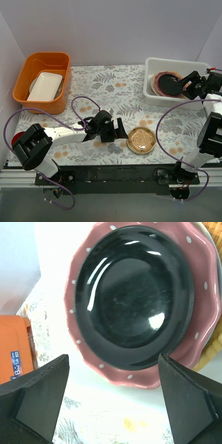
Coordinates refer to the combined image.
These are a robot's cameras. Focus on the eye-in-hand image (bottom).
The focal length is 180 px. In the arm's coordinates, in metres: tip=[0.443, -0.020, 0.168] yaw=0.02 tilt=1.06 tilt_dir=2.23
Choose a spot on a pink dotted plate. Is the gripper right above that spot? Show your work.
Pink dotted plate: at (210, 310)
Spot straight below the gripper: (152, 350)
Offset right in the image: about 0.049 m
Offset up in the image: about 0.040 m
Image right, in the arm's axes = (cos(yaw), sin(yaw)) = (cos(0.02), sin(0.02)) = (1.000, 0.020)
Image up, in the arm's axes = (-sin(yaw), cos(yaw)) = (-0.020, 1.000)
Move = offset right * image right + offset up * image up = 0.049 * (1.000, 0.020) + 0.040 * (-0.020, 1.000) = (0.048, 0.041) m
Target = tip + move = (0.443, -0.020) + (0.048, 0.041) = (0.491, 0.021) m
Length of the move = sqrt(0.048^2 + 0.041^2) = 0.063 m
Lined up (within 0.02 m)? 0.063 >= 0.02, so no
